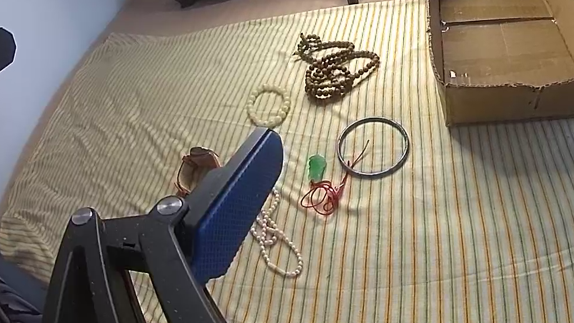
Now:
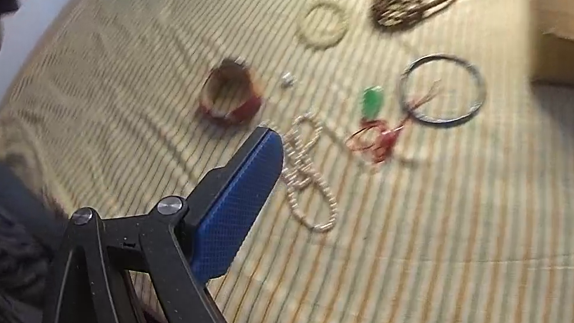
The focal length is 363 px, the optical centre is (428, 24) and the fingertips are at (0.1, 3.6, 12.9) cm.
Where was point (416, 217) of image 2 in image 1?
[366, 255]
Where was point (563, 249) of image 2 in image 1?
[497, 263]
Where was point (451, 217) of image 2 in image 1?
[395, 250]
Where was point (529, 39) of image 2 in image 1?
[440, 90]
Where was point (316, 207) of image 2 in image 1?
[285, 258]
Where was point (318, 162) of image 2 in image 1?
[281, 222]
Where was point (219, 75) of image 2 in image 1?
[190, 162]
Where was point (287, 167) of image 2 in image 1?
[257, 229]
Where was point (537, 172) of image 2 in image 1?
[463, 202]
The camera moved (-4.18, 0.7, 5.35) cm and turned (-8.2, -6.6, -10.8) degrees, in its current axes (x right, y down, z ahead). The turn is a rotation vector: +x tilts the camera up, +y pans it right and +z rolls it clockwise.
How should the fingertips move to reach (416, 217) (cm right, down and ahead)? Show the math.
Match in image 1: (366, 255)
Lens distortion: too large to triangulate
Estimated depth ≈ 21.7 cm
Right of the camera ≈ -0.8 cm
Down from the camera ≈ 12.9 cm
From the fingertips = (right, down, depth) - fingertips = (-0.8, 12.9, 21.7) - (0.1, 3.6, 12.9) = (-0.9, 9.3, 8.8) cm
Would the fingertips close on that exact spot? no
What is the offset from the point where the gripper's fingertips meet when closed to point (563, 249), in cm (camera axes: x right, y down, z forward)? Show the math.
Match in image 1: (497, 263)
Lens distortion: too large to triangulate
Estimated depth ≈ 19.6 cm
Right of the camera ≈ 9.0 cm
Down from the camera ≈ 15.1 cm
From the fingertips = (right, down, depth) - fingertips = (9.0, 15.1, 19.6) - (0.1, 3.6, 12.9) = (8.9, 11.5, 6.7) cm
Would the fingertips close on that exact spot? no
